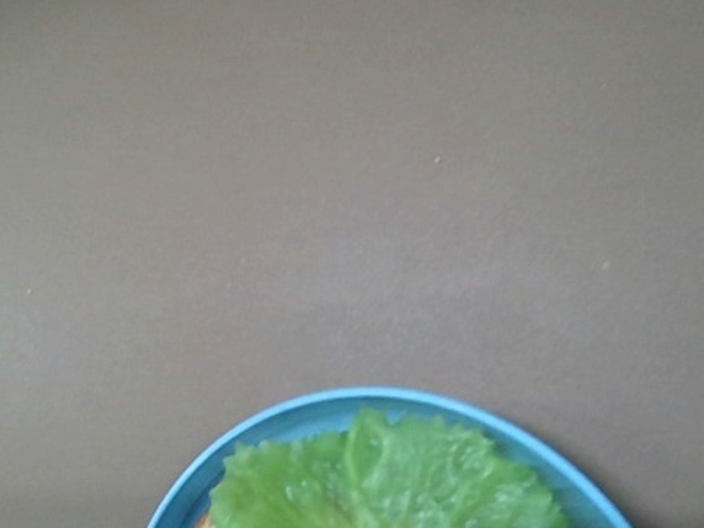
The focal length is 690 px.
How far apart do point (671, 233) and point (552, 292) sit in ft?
0.142

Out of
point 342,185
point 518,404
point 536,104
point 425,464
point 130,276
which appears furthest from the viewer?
point 130,276

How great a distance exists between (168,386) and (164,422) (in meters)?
0.015

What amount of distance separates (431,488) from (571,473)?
4.3 cm

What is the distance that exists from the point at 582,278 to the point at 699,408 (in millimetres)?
56

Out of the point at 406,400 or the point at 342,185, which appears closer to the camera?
the point at 406,400

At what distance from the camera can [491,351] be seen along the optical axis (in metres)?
0.246

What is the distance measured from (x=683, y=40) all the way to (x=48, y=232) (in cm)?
28.3

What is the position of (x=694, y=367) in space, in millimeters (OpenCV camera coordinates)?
(111, 34, 222)

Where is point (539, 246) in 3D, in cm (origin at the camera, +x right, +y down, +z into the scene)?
(6.7, -0.6, 24.8)

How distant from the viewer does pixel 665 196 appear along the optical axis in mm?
237

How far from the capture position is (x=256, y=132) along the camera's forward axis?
0.302 meters

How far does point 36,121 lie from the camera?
350mm

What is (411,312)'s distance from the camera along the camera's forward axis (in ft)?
0.852

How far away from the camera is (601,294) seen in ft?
0.779

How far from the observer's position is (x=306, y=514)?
0.214 metres

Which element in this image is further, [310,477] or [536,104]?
[536,104]

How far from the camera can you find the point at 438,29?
0.282 m

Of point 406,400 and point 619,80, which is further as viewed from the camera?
point 619,80

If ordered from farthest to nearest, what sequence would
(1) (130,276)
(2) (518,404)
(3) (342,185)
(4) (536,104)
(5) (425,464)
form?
(1) (130,276), (3) (342,185), (4) (536,104), (2) (518,404), (5) (425,464)

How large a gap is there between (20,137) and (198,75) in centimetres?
10.6

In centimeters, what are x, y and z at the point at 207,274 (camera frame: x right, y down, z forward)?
(-6.2, 0.5, 29.5)

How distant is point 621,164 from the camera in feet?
0.803
